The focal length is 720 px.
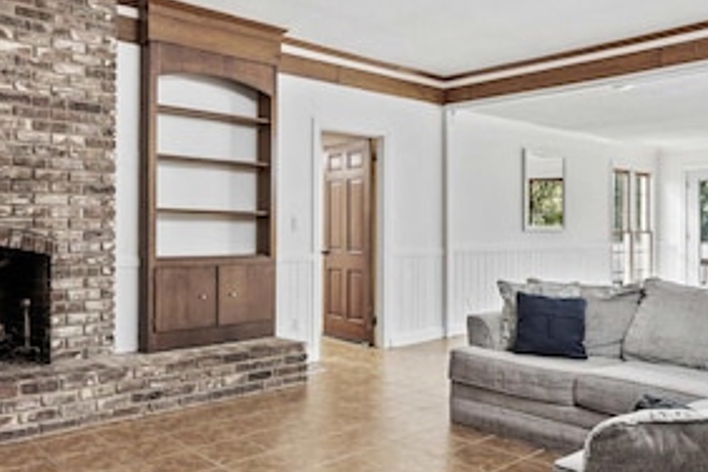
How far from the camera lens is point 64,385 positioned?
4.05 metres

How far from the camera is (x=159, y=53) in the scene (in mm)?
4887

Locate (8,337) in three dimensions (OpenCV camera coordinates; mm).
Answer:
(-2235, 654, 4550)

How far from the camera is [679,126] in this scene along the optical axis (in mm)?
9236

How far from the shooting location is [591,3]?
4.94m

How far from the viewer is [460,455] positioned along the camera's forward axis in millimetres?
3712

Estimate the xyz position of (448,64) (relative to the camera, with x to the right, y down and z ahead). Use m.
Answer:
(0.85, -1.59, 6.70)

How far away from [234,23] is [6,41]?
165cm

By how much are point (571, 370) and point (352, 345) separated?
3.43 metres

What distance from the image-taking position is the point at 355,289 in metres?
7.11

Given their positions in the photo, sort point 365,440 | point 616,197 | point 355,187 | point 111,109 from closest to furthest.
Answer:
point 365,440
point 111,109
point 355,187
point 616,197

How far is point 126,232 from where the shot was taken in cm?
487

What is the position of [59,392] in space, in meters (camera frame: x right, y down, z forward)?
(-1.68, 0.89, 4.02)

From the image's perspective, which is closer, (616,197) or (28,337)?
(28,337)

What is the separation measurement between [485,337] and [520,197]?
435 centimetres

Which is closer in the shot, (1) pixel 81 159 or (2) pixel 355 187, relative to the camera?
(1) pixel 81 159

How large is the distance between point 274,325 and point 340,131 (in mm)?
1876

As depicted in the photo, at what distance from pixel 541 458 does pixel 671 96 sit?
15.5 ft

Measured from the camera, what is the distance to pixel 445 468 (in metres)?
3.53

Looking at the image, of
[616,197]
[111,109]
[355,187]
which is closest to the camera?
[111,109]

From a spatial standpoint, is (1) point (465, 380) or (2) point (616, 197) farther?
(2) point (616, 197)

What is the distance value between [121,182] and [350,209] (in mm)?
2739

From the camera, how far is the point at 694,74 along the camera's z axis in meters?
5.64
